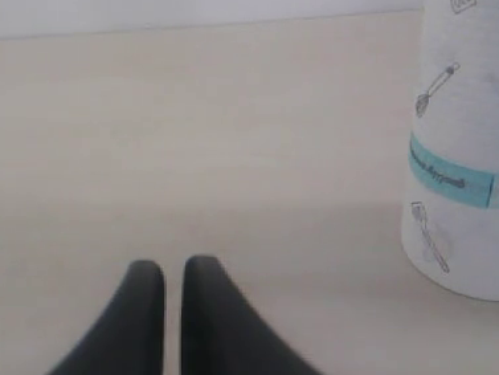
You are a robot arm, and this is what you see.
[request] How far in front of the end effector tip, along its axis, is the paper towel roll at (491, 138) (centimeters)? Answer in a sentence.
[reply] Only counting the approach direction, the paper towel roll at (491, 138) is forward of the fingertip plane by 17.8 centimeters.
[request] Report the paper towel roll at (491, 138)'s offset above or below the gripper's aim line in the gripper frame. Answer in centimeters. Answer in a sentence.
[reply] The gripper's vertical error to the paper towel roll at (491, 138), expressed in its own frame, is 2.2 centimeters down.
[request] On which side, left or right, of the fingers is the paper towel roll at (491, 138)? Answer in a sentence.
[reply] From the hand's current position, the paper towel roll at (491, 138) is to the right.
